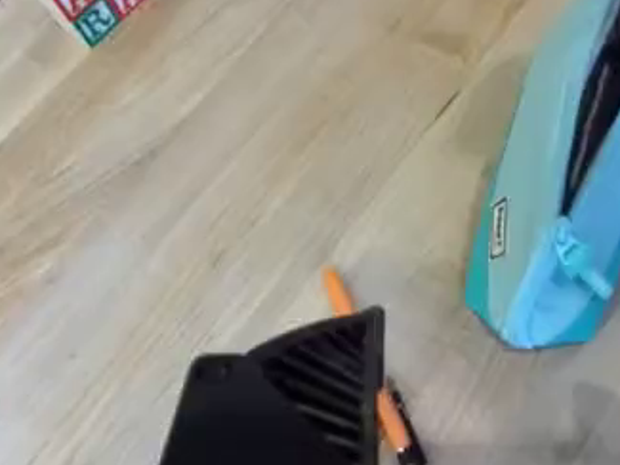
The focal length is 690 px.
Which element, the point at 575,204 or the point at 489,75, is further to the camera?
the point at 489,75

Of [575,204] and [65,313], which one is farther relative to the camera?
[65,313]

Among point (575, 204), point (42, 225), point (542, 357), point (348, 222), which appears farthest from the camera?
point (42, 225)

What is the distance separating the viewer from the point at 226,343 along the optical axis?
0.42 meters

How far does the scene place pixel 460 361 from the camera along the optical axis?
0.39 meters

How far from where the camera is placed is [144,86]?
493mm

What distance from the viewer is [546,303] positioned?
1.126 ft

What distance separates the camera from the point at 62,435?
1.345 ft

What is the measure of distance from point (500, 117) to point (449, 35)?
0.236ft

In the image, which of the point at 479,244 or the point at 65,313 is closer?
the point at 479,244

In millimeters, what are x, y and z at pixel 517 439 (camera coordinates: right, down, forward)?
(115, 115, 370)

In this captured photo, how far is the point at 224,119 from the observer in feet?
1.55

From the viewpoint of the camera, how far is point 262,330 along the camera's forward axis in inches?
16.35

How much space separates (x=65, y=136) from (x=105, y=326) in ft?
0.45

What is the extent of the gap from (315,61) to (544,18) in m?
0.16

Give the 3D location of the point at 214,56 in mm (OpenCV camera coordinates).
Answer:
(-64, -120, 494)

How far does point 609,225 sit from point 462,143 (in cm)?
12.0

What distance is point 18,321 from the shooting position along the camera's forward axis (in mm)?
441

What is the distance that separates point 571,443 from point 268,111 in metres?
0.28

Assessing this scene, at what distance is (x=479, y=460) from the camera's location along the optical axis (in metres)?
0.37

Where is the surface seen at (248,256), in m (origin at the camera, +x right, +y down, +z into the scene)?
(-0.037, 0.015, 0.434)

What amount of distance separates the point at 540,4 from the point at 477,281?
21.1 centimetres

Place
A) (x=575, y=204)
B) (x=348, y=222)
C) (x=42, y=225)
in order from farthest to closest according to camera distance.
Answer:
1. (x=42, y=225)
2. (x=348, y=222)
3. (x=575, y=204)
